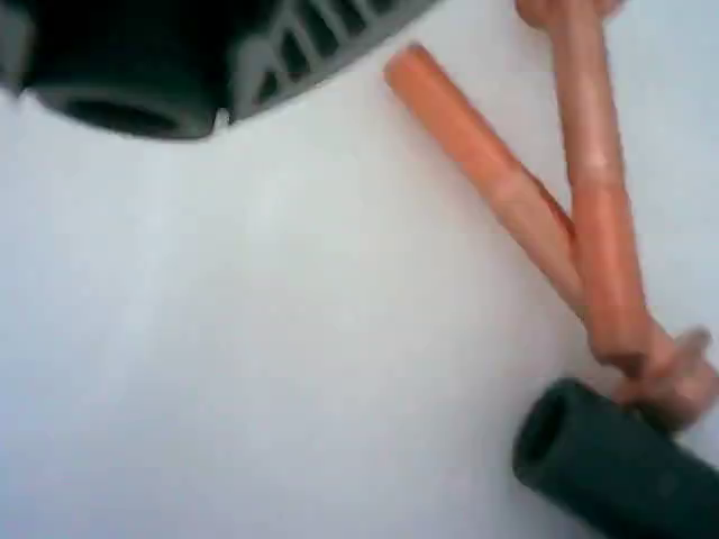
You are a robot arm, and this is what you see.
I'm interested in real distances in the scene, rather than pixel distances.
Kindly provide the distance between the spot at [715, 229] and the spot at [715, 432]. 0.079 m
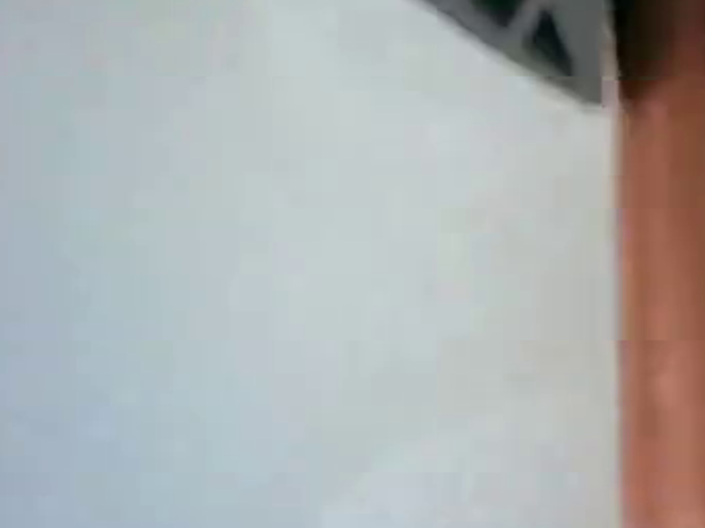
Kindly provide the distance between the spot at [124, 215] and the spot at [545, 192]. 0.065 m
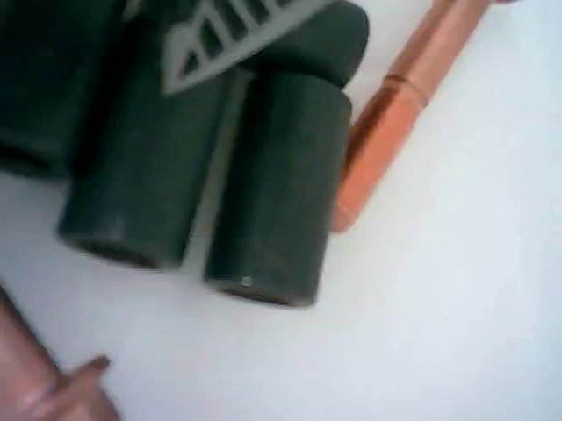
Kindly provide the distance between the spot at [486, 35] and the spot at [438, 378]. 0.112 m
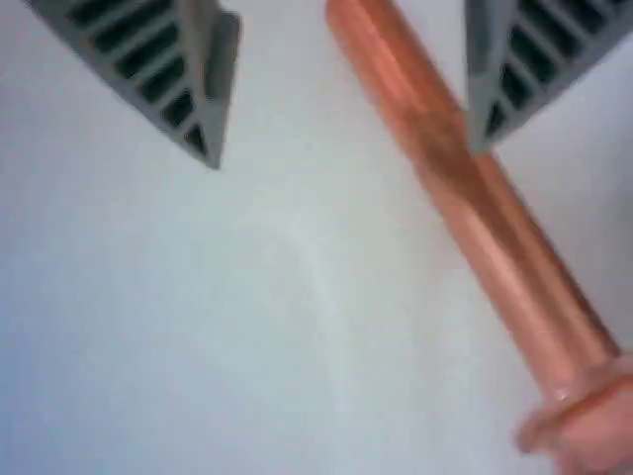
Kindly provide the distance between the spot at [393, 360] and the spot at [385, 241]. 0.040 m
